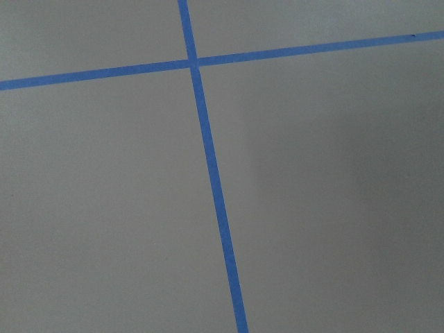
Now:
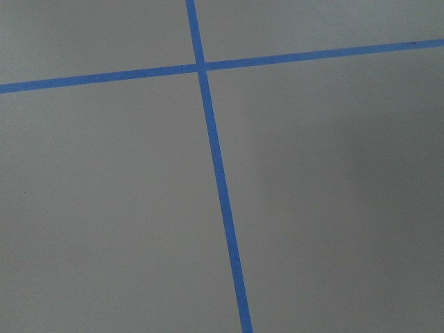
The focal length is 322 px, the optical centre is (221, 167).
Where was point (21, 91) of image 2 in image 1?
[7, 90]
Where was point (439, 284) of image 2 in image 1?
[439, 284]
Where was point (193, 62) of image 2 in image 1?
[186, 57]
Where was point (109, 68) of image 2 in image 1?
[98, 65]
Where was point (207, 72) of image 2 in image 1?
[200, 68]
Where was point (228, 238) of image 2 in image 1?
[223, 240]
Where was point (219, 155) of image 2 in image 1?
[213, 154]
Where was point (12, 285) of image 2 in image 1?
[1, 291]
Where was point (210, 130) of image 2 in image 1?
[203, 128]
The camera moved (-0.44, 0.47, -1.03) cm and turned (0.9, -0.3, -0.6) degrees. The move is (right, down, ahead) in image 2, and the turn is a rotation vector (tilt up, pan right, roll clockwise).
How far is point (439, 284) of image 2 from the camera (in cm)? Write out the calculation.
Same point in image 1: (439, 284)
Lens distortion: small
Corrected for the turn = (439, 284) rotated by (-0.9, 0.3, 0.6) degrees = (441, 293)
Disparity in y = 293 - 284 = 9 px, too small to triangulate
Estimated depth ≈ 33.7 cm
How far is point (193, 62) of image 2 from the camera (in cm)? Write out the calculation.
Same point in image 1: (186, 57)
Lens distortion: small
Corrected for the turn = (186, 57) rotated by (-0.9, 0.3, 0.6) degrees = (189, 62)
Disparity in x = 189 - 193 = -4 px, too small to triangulate
Estimated depth ≈ 35.9 cm
